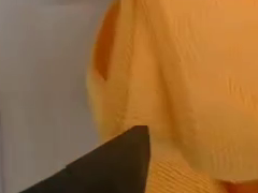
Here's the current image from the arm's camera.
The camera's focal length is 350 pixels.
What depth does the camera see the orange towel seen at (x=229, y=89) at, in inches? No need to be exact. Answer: Somewhere near 4 in.
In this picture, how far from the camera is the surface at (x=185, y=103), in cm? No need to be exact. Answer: That's 11 cm.
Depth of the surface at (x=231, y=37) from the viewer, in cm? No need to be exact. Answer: Looks like 11 cm.
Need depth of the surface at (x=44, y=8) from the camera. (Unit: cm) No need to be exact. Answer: It's about 17 cm away.
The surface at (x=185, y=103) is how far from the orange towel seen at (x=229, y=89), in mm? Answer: They're about 15 mm apart.
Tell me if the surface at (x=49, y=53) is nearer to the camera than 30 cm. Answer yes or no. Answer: yes
